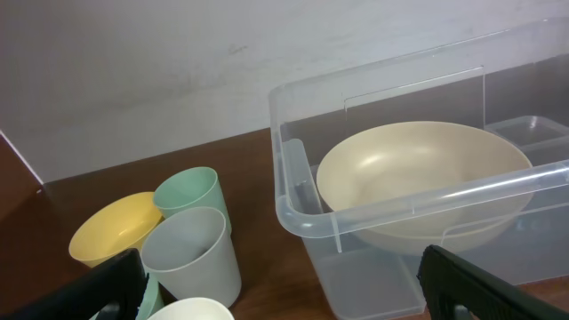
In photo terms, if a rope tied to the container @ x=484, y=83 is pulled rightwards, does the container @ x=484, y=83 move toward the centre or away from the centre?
away from the centre
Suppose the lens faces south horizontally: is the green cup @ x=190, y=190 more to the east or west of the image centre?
east
